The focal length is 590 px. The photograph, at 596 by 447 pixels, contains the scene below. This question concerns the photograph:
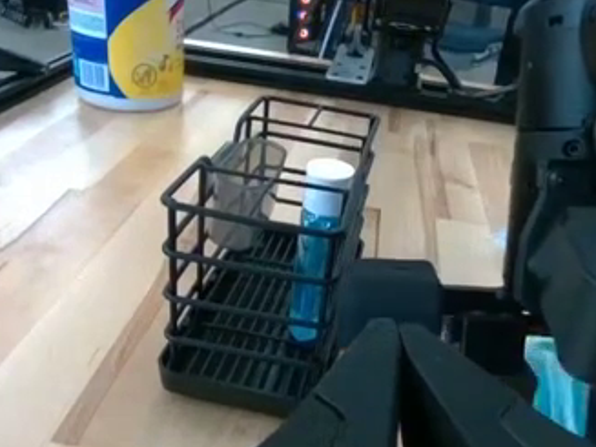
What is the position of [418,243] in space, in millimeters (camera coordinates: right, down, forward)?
(91, 15, 439)

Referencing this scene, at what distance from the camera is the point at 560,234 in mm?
180

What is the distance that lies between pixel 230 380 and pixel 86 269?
134 mm

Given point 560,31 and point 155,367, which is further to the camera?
point 155,367

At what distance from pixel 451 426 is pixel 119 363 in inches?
10.51

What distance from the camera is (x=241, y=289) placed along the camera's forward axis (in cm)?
35.2

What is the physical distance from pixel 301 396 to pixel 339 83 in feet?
1.658

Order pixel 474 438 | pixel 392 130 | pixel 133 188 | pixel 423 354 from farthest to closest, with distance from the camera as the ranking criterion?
1. pixel 392 130
2. pixel 133 188
3. pixel 423 354
4. pixel 474 438

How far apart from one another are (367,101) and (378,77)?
32 mm

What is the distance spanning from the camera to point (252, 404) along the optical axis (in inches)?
11.25

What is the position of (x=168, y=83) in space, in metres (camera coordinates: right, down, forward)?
(-0.133, -0.145, 0.629)

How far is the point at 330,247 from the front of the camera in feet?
0.915

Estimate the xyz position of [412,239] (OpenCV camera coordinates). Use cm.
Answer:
(8.8, 1.3, 44.4)

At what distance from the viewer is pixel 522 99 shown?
0.228 metres

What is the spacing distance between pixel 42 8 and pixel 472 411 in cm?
409.9

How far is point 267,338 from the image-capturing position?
12.46 inches

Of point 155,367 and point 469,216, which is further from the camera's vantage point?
point 469,216

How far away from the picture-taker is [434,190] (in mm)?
524

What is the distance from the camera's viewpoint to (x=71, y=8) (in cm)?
59.2

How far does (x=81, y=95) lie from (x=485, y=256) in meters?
0.440

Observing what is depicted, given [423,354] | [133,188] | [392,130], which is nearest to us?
[423,354]

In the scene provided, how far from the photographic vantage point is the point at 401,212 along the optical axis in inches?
18.99

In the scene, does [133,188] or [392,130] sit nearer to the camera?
[133,188]
